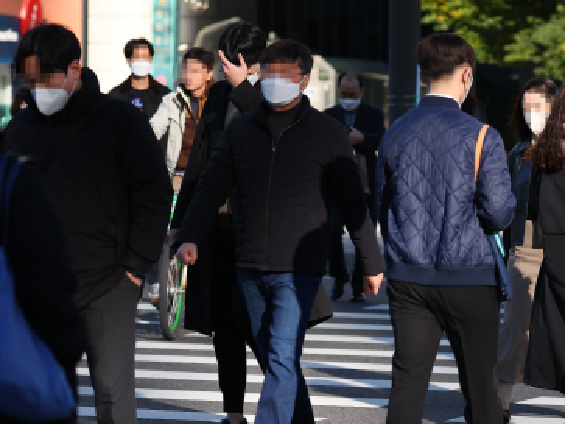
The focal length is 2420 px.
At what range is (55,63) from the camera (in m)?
8.62

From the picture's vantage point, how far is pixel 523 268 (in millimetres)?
12787

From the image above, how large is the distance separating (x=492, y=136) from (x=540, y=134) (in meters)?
2.26

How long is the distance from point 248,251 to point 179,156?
6.78 meters

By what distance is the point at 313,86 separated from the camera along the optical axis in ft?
171

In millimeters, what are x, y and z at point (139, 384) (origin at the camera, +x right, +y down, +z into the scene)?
(-851, 1022, 14392)

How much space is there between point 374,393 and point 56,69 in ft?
18.4

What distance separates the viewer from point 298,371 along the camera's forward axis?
10.0m

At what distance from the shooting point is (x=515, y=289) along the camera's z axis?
42.1ft

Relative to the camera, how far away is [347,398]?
44.5ft

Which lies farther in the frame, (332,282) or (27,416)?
(332,282)

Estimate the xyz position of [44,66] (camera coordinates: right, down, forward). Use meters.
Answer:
(-0.85, -0.52, 8.65)

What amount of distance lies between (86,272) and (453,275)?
1384 millimetres

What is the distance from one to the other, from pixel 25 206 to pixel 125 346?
12.4 feet

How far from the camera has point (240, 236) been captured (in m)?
10.1

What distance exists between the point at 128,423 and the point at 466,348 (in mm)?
1322

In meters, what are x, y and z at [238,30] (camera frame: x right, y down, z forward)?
(-0.20, -0.84, 11.26)

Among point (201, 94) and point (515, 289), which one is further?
point (201, 94)

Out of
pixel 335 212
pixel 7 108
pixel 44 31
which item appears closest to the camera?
pixel 44 31

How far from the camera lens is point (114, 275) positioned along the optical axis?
8.92 metres

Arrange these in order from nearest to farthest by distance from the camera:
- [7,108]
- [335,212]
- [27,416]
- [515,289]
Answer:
[27,416], [515,289], [335,212], [7,108]

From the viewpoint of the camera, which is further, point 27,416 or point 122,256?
point 122,256

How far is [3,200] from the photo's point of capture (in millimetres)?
5239
